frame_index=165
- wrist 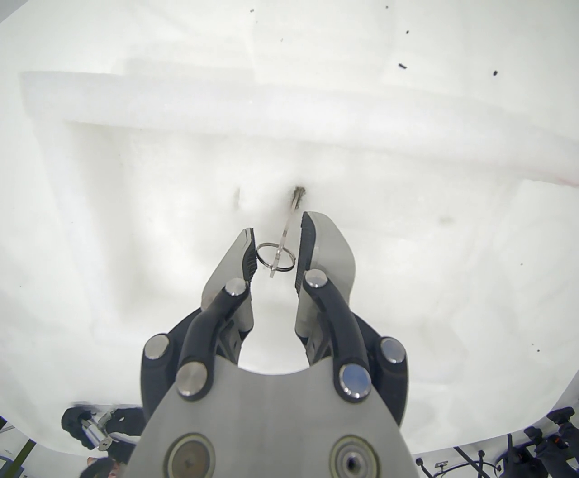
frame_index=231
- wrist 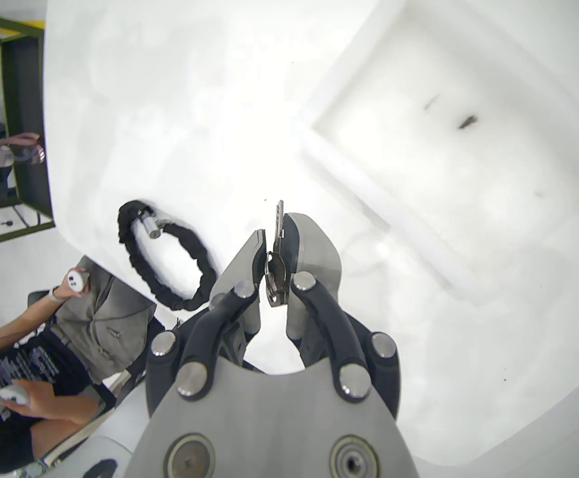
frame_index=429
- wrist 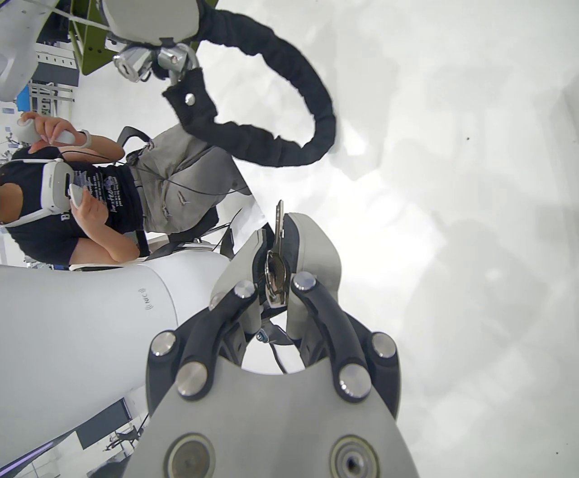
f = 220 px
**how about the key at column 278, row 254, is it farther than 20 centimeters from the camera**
No.

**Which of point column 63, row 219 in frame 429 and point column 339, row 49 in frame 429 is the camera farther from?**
Point column 63, row 219 in frame 429 lies farther out.

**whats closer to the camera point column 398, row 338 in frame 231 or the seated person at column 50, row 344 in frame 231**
The nearer one is point column 398, row 338 in frame 231.

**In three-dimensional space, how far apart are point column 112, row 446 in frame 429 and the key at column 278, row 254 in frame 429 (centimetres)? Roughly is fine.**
I get 550 centimeters.

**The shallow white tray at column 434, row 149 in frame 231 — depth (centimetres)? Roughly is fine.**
The shallow white tray at column 434, row 149 in frame 231 sits about 20 centimeters away.

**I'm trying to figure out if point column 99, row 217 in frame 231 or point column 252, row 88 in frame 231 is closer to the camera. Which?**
Going with point column 252, row 88 in frame 231.

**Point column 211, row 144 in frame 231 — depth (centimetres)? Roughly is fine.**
Somewhere near 30 centimeters.

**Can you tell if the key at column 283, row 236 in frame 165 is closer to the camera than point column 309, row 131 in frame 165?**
No.

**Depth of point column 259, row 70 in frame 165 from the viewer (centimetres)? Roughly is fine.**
12 centimeters.

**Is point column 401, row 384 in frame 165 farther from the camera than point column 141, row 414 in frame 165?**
No.

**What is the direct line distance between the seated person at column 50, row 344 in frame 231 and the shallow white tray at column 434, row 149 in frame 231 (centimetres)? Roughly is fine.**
Straight line: 118 centimeters.

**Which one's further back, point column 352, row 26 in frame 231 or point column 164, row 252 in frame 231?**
Point column 164, row 252 in frame 231 is the farther one.

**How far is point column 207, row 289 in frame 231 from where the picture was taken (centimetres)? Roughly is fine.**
Roughly 36 centimeters.

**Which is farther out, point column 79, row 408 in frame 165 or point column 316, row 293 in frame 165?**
Point column 79, row 408 in frame 165 is the more distant one.

